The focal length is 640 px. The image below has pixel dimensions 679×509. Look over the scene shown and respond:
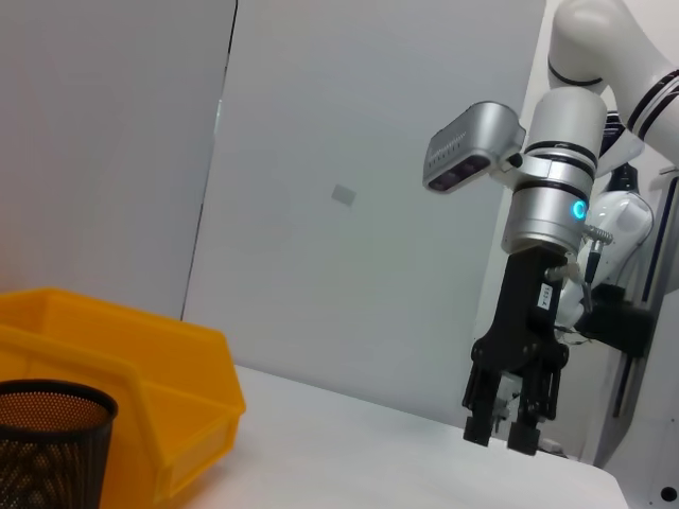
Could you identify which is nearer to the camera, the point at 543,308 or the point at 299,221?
the point at 543,308

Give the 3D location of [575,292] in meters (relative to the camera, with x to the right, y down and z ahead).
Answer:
(0.711, 0.103, 1.905)

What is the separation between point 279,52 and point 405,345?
429mm

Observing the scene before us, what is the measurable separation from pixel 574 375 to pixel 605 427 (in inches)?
14.55

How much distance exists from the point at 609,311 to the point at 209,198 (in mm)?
1475

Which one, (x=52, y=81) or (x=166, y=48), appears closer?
(x=52, y=81)

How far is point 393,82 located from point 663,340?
4.810ft

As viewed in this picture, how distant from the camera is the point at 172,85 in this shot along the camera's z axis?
78.1 centimetres

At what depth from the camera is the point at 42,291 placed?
597 millimetres

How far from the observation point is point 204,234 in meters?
0.914

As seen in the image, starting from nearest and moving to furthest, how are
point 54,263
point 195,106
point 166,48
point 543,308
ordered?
point 543,308 < point 54,263 < point 166,48 < point 195,106

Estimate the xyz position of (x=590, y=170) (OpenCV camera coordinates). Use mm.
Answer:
(231, -78, 584)

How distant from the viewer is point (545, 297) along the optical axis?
1.794ft

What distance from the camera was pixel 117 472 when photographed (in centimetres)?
45.3

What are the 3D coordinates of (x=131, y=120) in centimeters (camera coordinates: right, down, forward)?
(-22.1, -15.1, 71.5)

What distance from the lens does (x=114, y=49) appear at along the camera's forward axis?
66.2 cm

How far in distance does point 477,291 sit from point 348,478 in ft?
1.068

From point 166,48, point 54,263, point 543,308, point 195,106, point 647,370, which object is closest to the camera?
point 543,308

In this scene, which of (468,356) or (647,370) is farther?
(647,370)

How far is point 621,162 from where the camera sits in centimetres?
198.7

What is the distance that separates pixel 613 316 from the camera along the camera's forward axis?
1.958 meters

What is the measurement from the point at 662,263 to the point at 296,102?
146.3 cm

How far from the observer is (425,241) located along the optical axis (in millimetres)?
846
